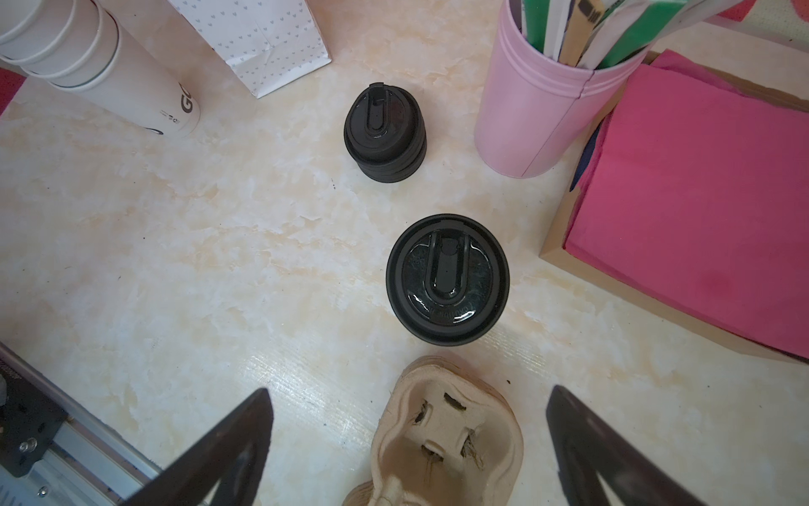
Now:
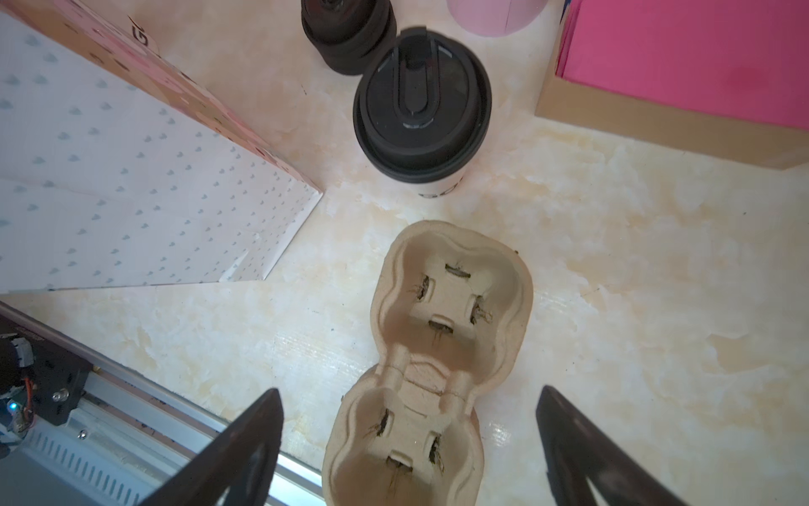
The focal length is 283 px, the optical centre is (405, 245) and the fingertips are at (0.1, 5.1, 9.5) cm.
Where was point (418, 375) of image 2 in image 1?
out of view
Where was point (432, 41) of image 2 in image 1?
[466, 237]
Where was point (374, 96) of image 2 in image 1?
[409, 266]
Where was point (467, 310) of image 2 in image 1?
[458, 442]
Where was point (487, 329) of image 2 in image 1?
[477, 474]
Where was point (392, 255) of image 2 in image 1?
[400, 392]
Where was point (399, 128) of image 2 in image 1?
[427, 302]
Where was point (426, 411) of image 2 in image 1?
out of view
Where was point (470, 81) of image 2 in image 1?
[494, 276]
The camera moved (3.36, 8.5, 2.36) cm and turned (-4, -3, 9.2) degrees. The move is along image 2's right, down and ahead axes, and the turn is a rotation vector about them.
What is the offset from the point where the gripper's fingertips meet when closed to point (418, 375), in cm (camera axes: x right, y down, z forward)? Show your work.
In image 1: out of view, so can't triangulate
Estimated depth ≈ 20.2 cm
Right of the camera ≈ 0.9 cm
Down from the camera ≈ 8.7 cm
From the fingertips = (right, down, depth) - fingertips = (0.9, 8.7, 20.2) - (0.1, 5.1, 9.5) = (0.8, 3.6, 10.7) cm
Would closing now pinch that exact spot? no
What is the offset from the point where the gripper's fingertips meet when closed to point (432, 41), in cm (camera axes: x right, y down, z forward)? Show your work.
In image 1: (466, 237)
Lens distortion: small, but non-square pixels can throw off triangulation
Estimated depth ≈ 16.8 cm
Right of the camera ≈ 1.6 cm
Down from the camera ≈ -11.2 cm
From the fingertips = (right, down, depth) - fingertips = (1.6, -11.2, 16.8) - (0.1, 5.1, 9.5) = (1.5, -16.3, 7.3) cm
Would closing now pinch that exact spot? no
